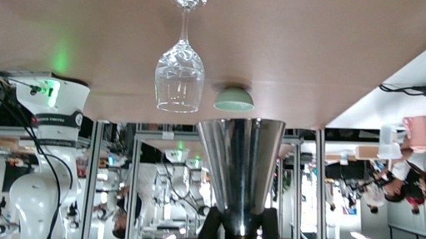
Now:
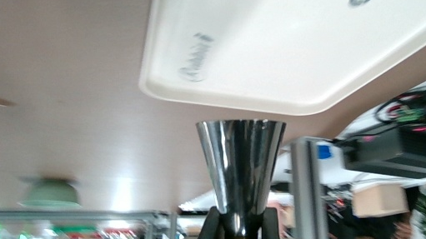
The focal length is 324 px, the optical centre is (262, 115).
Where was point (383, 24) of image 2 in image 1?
out of view
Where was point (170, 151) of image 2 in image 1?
[334, 41]
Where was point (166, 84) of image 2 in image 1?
out of view
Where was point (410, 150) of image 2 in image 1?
out of view
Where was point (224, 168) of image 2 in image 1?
moved
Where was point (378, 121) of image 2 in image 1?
out of view
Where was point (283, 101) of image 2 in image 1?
out of view
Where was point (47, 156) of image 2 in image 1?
[238, 55]
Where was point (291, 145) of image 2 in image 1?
out of view
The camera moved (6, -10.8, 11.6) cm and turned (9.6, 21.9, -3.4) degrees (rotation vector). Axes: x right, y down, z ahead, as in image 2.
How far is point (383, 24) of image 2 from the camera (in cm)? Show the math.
Match in image 1: out of view, so can't triangulate
Estimated depth ≈ 26.8 cm
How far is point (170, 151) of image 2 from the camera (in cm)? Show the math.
Match in image 1: (334, 41)
Lens distortion: small
Corrected for the turn = (334, 41) rotated by (-9.6, -21.9, 3.4) degrees = (211, 98)
Parallax in y = 98 - 151 = -53 px
Pixels from centre = 98 - 115 = -17 px
Depth = (focal length × move down - pixels from centre × move ahead) / parallax = (324 × (-10.8) - (-17) × 11.6) / (-53) = (-3499.2 - (-197.2)) / (-53) = -3302 / (-53) = 62.3 cm
